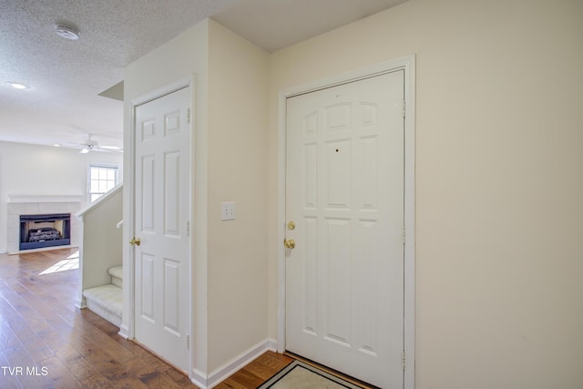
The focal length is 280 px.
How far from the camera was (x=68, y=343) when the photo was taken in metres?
2.38

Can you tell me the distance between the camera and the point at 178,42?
2.04 meters

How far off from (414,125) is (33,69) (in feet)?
10.8

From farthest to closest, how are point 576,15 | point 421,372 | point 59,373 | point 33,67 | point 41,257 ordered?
point 41,257, point 33,67, point 59,373, point 421,372, point 576,15

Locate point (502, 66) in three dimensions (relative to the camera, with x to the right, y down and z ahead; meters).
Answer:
(1.08, -0.66, 1.43)

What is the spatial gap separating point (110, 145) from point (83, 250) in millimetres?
4225

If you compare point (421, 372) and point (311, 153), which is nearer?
point (421, 372)

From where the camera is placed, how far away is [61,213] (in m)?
6.75

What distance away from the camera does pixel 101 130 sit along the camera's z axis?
5074 mm

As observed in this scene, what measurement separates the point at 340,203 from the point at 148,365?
6.14 ft

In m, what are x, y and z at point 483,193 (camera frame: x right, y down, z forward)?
(1.02, 0.00, 1.47)

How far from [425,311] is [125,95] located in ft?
9.66

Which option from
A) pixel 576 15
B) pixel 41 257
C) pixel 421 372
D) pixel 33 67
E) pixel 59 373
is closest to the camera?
pixel 576 15

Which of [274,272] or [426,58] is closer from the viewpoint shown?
[426,58]

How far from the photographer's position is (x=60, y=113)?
3.96m

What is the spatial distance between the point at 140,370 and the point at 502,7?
10.5 feet

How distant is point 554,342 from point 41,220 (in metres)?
8.76

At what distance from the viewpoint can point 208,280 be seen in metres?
1.86

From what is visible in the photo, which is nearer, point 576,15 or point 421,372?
point 576,15

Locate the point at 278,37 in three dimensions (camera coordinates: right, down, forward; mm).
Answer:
(-100, -1183, 2096)

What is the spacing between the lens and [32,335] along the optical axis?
250 centimetres

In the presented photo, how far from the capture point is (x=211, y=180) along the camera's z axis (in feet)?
6.15

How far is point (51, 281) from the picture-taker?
4.12 m
